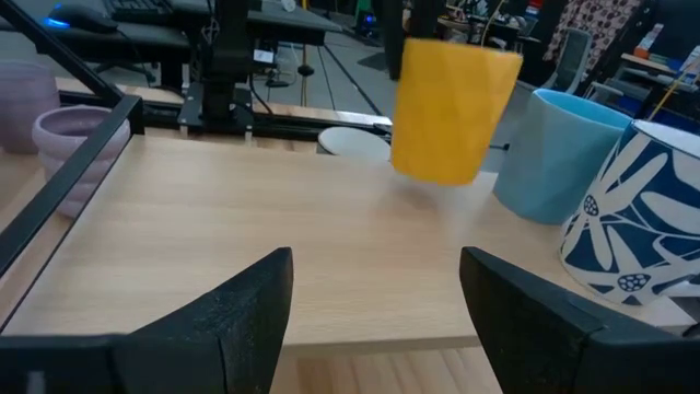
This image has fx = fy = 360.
Question: Along the viewing direction, how far away is point (x=136, y=193)? Measure in cm. Leave out the unit.
Answer: 23.3

Question: Along the viewing direction, how far away is point (x=186, y=44)? Measure in cm. Leave out the unit.
Answer: 84.4

Question: Along the viewing direction, how far away is point (x=534, y=217)? Measure in cm. Leave out the unit.
Answer: 31.3

Question: Along the viewing direction, how far away is point (x=650, y=84)? Measure in cm. Leave out the unit.
Answer: 274.3

